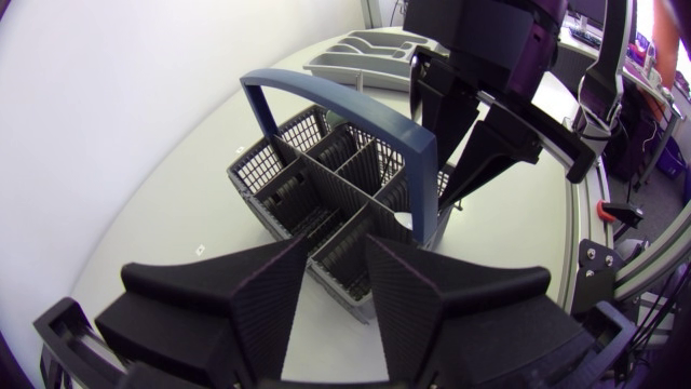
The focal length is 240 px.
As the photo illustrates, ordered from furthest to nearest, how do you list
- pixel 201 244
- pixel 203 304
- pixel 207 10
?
pixel 207 10, pixel 201 244, pixel 203 304

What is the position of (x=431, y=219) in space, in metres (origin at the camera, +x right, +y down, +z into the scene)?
(0.065, 0.029, 0.155)

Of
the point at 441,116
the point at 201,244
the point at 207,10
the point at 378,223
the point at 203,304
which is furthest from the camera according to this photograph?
the point at 207,10

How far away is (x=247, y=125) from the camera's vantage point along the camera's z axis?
557 millimetres

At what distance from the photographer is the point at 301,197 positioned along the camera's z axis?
11.50 inches

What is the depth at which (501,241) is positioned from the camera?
0.256 m

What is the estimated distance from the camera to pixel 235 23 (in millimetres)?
630

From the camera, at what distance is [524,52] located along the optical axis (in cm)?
9.2

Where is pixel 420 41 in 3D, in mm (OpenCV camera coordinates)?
(251, -397, 613)

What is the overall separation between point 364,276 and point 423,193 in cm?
16.9

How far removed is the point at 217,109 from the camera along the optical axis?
26.29 inches

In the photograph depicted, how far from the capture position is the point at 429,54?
0.166 metres

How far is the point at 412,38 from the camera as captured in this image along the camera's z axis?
24.47 inches

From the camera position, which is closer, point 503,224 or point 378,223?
point 378,223

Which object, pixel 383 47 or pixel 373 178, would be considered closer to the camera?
pixel 373 178

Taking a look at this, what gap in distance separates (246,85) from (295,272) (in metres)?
0.208

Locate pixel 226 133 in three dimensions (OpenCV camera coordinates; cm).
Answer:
(-27.1, -10.7, 55.9)

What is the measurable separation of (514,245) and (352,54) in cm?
55.0

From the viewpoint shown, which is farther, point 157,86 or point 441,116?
point 157,86

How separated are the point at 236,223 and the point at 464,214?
34.4cm

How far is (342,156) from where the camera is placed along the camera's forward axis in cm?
30.2

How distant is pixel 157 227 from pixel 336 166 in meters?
0.407

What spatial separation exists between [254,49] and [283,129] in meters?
0.609
